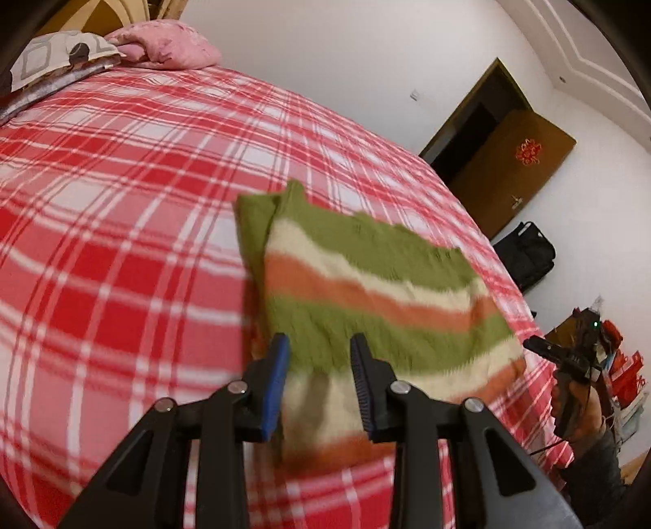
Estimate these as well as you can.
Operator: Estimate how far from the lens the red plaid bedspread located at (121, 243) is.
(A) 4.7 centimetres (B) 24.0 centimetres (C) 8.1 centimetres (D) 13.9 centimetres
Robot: D
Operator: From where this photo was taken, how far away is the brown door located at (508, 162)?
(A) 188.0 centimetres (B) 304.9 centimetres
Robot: A
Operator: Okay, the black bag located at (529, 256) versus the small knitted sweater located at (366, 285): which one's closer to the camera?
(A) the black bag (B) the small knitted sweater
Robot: B
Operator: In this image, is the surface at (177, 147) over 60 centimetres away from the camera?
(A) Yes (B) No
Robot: B
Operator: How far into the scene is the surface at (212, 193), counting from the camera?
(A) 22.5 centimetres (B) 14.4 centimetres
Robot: A
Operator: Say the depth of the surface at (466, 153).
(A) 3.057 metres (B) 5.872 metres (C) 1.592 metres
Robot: A
